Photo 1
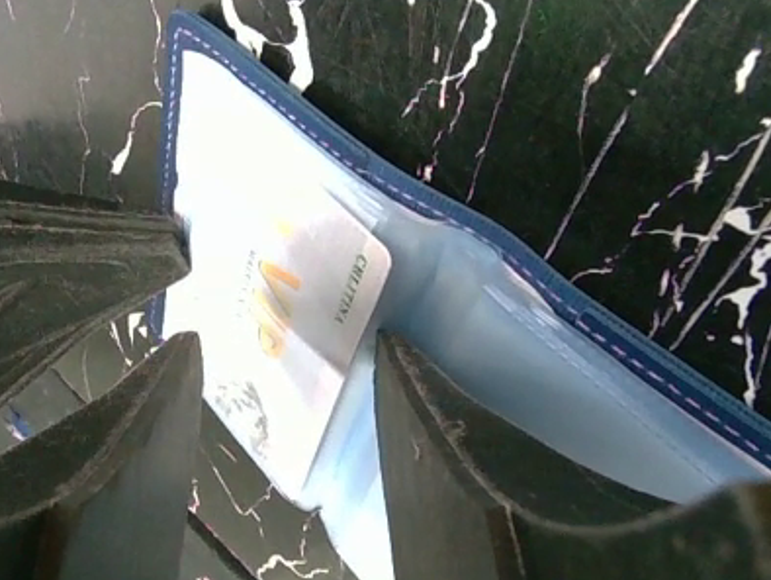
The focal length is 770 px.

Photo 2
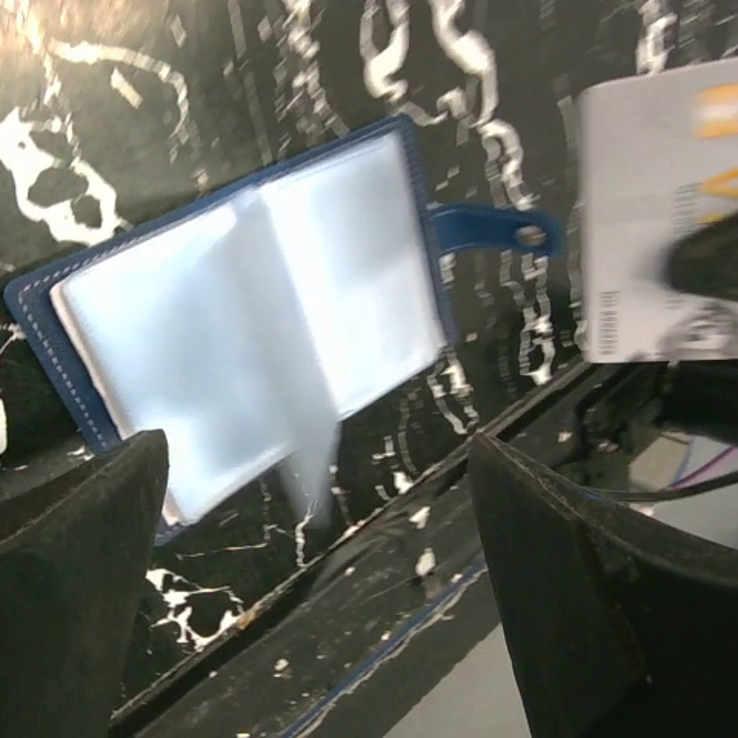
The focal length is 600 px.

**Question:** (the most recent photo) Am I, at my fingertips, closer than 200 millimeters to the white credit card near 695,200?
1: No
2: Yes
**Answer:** 2

